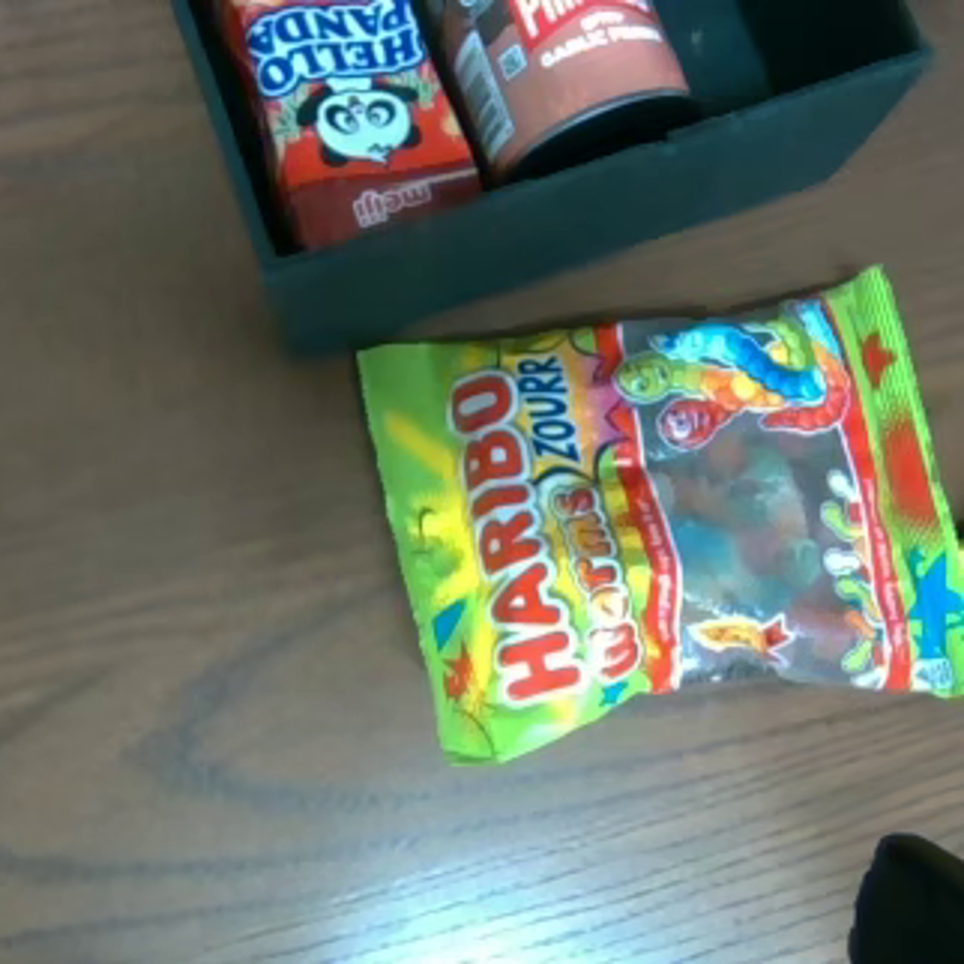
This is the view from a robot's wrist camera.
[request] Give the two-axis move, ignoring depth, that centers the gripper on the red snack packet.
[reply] You'd go 1.0 cm left and 4.6 cm up.
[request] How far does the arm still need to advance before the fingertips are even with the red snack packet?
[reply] 24.5 cm more.
